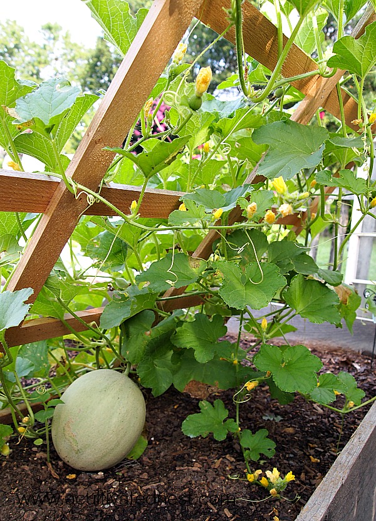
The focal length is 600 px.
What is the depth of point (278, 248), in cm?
107.5
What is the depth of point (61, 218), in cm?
81.5
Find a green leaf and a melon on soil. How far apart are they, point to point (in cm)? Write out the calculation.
Green leaf: at (155, 155), depth: about 79.1 cm
Melon on soil: at (98, 420), depth: about 100.5 cm
Offset across the image: about 42.1 cm
Depth offset = 100.5 - 79.1 = 21.4 cm
Distance = sqrt(offset across the image^2 + depth offset^2) = sqrt(42.1^2 + 21.4^2) = 47.2 cm
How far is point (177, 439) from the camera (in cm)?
116.5
